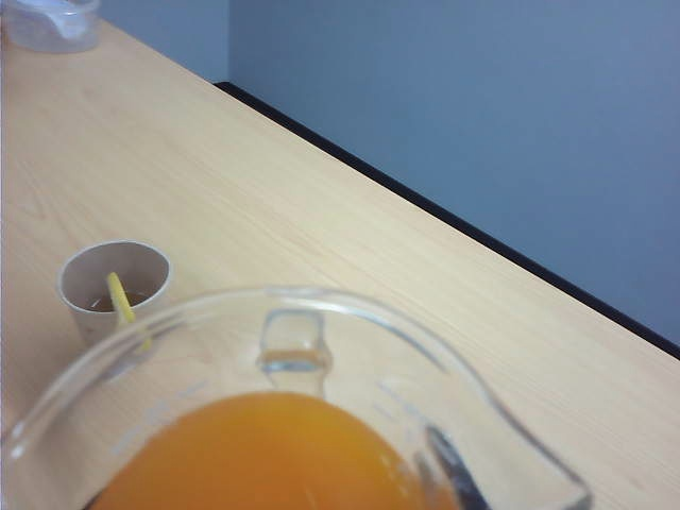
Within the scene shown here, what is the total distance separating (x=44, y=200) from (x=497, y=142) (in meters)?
1.48

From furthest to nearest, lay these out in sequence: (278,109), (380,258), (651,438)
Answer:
(278,109) > (380,258) > (651,438)

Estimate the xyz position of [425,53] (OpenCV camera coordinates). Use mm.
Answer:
(280, -706, 1713)

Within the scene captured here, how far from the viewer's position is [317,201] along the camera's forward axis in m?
0.64

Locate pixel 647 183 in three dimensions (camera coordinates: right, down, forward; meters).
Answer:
(0.898, -0.209, 1.446)

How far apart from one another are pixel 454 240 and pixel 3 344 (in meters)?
0.49

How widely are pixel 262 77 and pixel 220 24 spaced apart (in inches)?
11.79

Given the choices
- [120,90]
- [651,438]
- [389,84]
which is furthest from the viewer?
[389,84]

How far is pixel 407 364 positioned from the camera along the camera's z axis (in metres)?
0.46

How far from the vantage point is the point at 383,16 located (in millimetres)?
1761

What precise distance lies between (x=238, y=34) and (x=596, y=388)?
2.31 m

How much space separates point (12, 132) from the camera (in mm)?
626

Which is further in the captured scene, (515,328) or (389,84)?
(389,84)

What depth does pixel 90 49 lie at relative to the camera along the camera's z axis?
2.854 feet

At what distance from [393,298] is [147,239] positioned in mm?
273

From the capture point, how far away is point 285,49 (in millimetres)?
2165

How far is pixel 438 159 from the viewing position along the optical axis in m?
1.88

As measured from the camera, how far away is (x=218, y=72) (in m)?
2.47

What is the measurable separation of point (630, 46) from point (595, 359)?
1.16 metres

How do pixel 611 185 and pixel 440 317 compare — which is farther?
pixel 611 185

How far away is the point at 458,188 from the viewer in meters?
1.88

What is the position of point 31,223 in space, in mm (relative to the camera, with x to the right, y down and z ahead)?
(-328, -31, 506)
